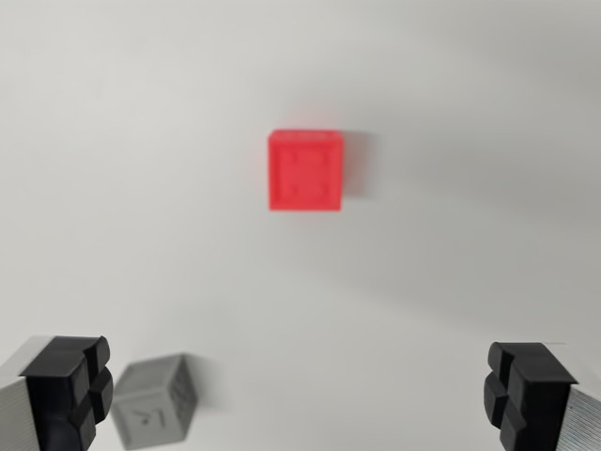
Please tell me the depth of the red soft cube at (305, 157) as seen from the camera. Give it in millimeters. About 343 millimeters.
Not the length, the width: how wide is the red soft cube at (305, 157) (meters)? Maybe 0.052 meters.
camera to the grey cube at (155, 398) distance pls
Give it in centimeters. 39.7 centimeters.
